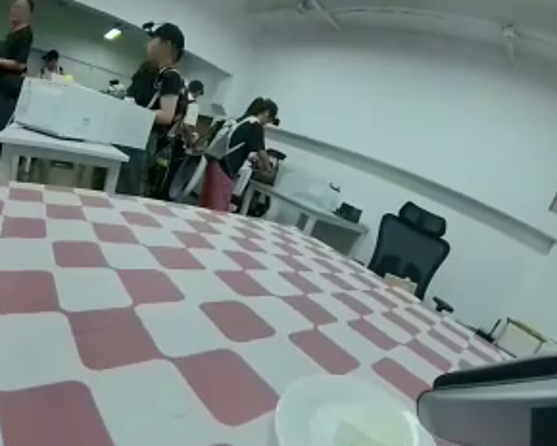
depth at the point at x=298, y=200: 277.0 centimetres.
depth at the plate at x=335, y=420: 20.4 centimetres.
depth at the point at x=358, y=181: 329.8 centimetres.
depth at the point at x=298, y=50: 419.2 centimetres.
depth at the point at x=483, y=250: 225.1 centimetres.
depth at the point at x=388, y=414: 21.9 centimetres.
